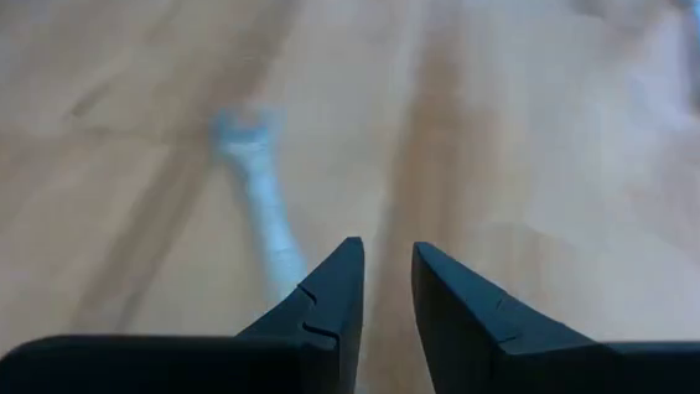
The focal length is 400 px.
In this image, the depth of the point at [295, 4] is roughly 8.5 inches.
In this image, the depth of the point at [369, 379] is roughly 4.9 inches.
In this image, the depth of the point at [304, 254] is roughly 5.6 inches.
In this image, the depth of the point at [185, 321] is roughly 5.0 inches.
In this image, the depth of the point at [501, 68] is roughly 8.3 inches.
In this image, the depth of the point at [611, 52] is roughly 9.1 inches.
